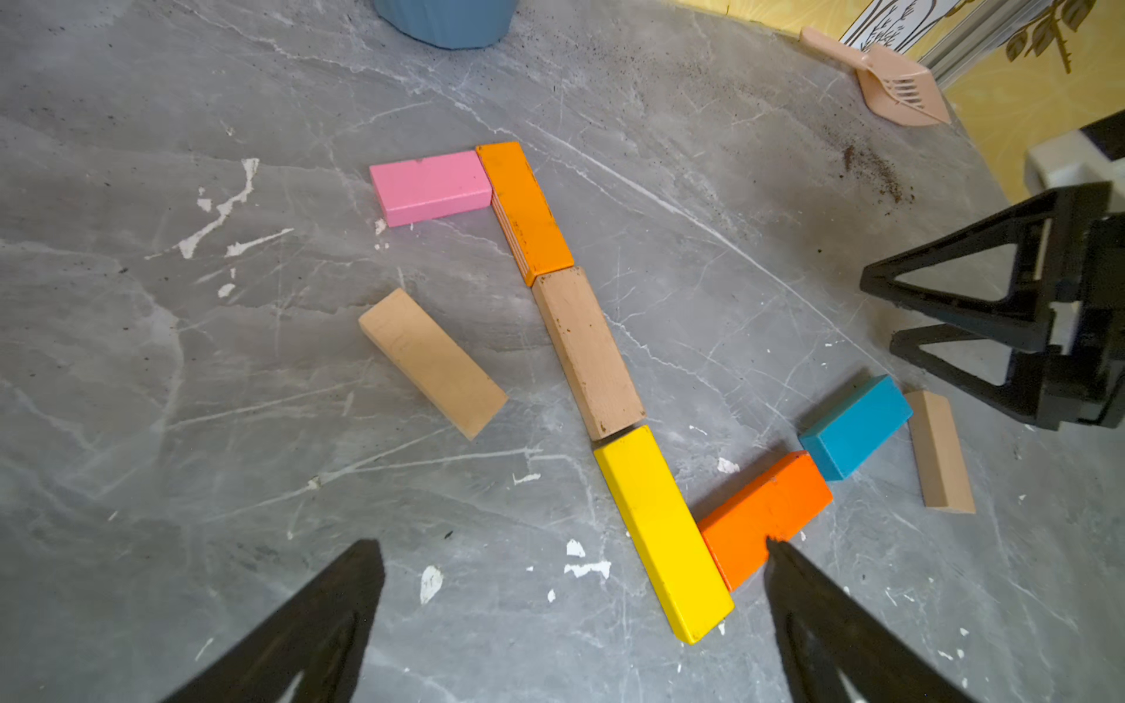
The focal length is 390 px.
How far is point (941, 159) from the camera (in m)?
0.439
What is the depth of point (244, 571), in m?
0.151
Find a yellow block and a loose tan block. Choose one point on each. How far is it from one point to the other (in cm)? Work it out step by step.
Yellow block: pixel (664, 529), depth ≈ 19.0 cm
Loose tan block: pixel (432, 362), depth ≈ 18.6 cm
Offset in the image plane ≈ 13.4 cm
Depth offset = 19.0 - 18.6 = 0.4 cm
Total distance = √(offset in the image plane² + depth offset²) = √(13.4² + 0.4²) = 13.4 cm
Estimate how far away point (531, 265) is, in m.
0.220
